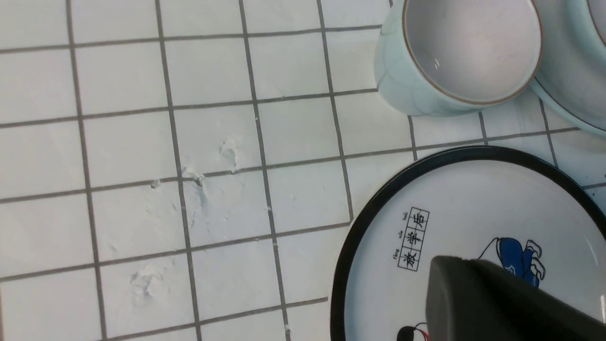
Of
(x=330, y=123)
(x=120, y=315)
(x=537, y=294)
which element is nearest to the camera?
(x=537, y=294)

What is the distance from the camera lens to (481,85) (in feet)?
0.704

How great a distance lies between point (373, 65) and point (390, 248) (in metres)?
0.113

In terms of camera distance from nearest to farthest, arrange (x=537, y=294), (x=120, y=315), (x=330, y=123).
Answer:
(x=537, y=294)
(x=120, y=315)
(x=330, y=123)

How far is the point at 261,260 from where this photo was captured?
243 millimetres

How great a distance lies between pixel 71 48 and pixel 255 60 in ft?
0.331

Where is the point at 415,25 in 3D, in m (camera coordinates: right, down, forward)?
(0.057, -0.077, 0.221)

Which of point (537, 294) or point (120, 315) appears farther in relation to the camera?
point (120, 315)

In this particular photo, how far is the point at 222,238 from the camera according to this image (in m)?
0.240

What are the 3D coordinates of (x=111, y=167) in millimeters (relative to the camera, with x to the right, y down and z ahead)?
(-105, -5, 234)

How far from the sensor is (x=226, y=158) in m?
0.246

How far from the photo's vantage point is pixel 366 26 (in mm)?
271

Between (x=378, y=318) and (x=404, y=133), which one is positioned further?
(x=404, y=133)

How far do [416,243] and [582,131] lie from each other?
146mm

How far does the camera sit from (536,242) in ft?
0.886

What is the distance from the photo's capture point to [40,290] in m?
0.221

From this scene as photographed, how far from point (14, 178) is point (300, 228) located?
0.506 ft

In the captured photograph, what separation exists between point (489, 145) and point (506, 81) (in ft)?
0.251

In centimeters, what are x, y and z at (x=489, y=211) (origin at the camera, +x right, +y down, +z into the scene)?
(11.5, 2.2, 26.6)

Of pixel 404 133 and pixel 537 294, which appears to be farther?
pixel 404 133

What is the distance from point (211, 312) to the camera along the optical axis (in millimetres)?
235

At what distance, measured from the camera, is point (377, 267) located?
24.9 cm
